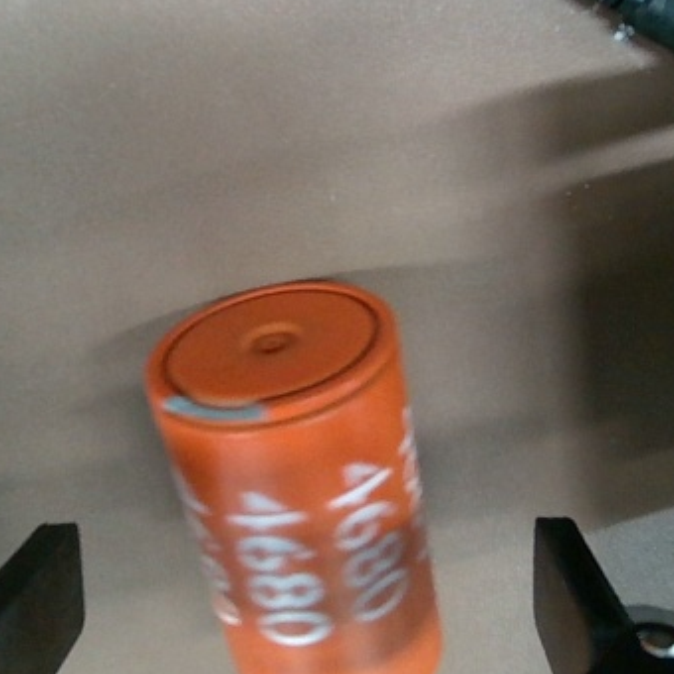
Question: How long is a straight line from the fingertips to the orange cylinder seen at [278, 397] (cm)? Round it.
Answer: 5

